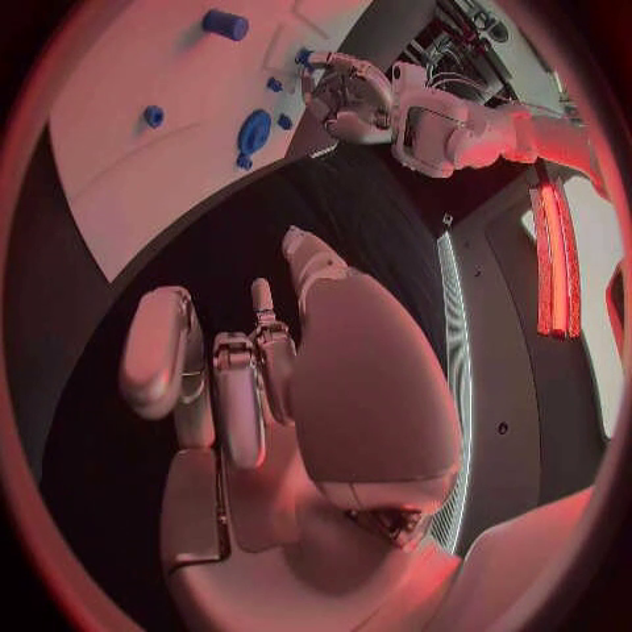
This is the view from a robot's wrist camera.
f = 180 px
From the camera's point of view, how much farther is the spot at [346, 210] than the spot at [242, 165] in cm?
The gap is 87.8 cm.
From the camera's point of view, how much farther is the spot at [339, 208] than the spot at [206, 133] in cm?
The gap is 91.8 cm.
the camera and the spot at [213, 191] less than 10 cm apart? Return a boolean.
false
I want to know how far the spot at [208, 194] is from the camera. Give it in cm.
It's 22.9 cm away.
